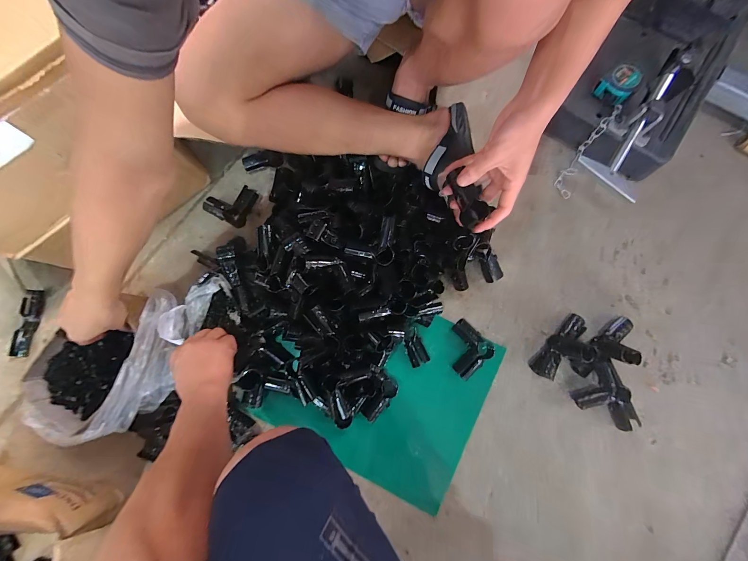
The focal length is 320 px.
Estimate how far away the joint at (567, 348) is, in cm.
55.5
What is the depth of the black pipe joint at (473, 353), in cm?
57.3
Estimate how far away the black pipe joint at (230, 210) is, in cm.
64.0
